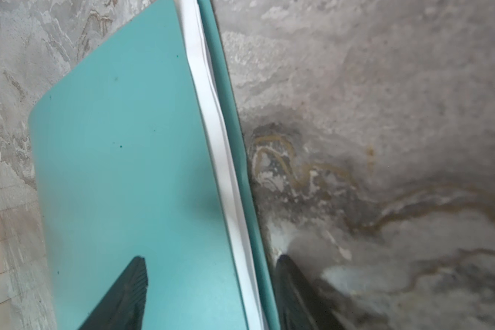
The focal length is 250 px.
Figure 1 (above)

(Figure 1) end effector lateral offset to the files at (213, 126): 2 millimeters right
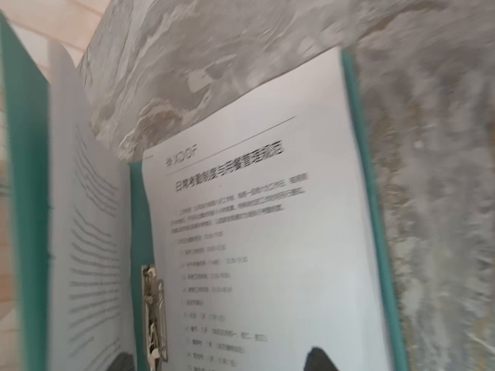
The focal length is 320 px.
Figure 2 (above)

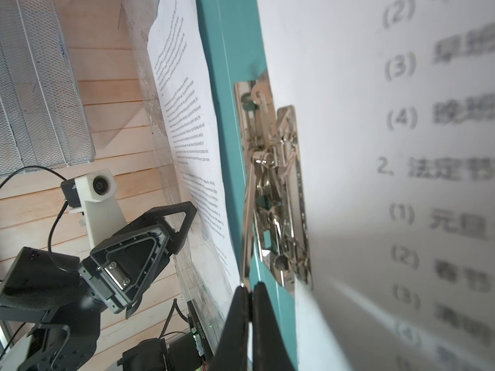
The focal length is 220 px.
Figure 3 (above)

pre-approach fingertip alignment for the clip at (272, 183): 13 millimeters right, 42 millimeters up
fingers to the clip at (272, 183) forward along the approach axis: 18 millimeters
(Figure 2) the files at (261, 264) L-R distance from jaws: 36 millimeters right
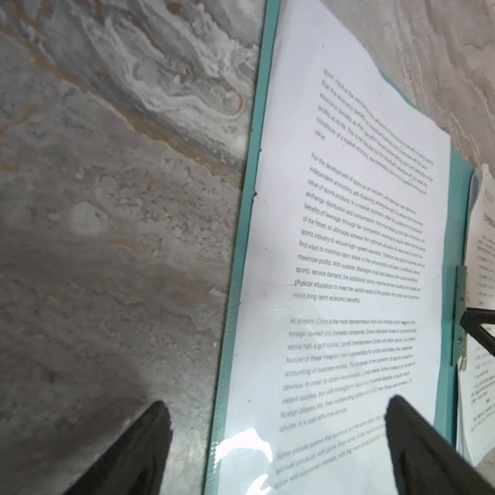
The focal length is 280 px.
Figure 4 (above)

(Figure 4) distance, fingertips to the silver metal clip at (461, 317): 259 millimeters
